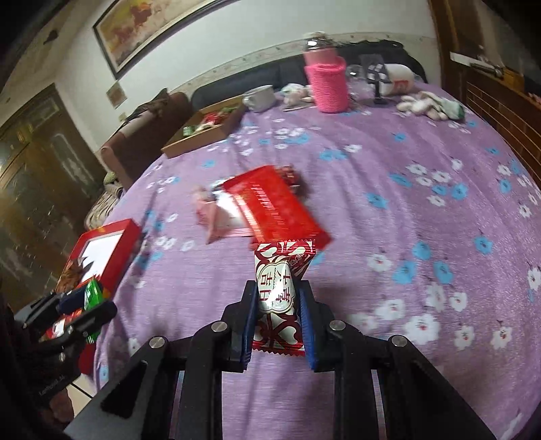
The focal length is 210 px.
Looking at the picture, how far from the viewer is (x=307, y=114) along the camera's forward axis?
395 millimetres

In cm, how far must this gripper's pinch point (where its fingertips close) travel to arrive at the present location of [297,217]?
7.6

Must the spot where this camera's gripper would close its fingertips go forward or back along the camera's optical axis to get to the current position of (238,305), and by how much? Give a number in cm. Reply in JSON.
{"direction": "back", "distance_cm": 3.5}

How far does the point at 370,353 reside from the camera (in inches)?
2.46

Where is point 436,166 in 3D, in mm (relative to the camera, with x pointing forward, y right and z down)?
(197, 203, -84)

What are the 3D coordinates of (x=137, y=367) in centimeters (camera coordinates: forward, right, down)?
(4.9, -4.8, 4.7)

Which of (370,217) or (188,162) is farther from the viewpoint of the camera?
(188,162)

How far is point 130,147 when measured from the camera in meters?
1.08

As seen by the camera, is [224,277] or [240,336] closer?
[240,336]

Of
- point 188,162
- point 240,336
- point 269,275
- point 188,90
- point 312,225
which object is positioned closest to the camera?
point 240,336

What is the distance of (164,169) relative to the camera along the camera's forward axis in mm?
445

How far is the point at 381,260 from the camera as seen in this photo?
155 mm

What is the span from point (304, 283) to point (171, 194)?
332mm

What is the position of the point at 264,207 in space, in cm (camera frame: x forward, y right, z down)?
(18.9, -1.1, -2.3)

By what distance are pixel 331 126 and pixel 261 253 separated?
30.4 cm

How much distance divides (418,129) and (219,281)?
1.207 feet

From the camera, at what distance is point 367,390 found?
0.04 meters

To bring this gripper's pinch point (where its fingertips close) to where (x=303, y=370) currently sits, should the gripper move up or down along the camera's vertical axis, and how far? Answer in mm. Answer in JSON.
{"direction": "down", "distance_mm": 57}

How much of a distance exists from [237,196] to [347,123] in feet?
0.85

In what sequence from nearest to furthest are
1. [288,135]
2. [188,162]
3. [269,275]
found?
[269,275] < [288,135] < [188,162]

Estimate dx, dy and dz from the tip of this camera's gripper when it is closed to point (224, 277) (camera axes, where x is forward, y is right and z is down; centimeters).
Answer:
(6.6, -5.1, 0.6)

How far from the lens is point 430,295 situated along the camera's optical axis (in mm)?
119

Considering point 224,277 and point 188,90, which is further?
point 188,90

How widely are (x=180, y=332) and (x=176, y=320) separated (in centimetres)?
1.5

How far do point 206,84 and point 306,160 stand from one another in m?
1.74

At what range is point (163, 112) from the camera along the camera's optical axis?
1252 millimetres

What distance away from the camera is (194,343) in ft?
0.22
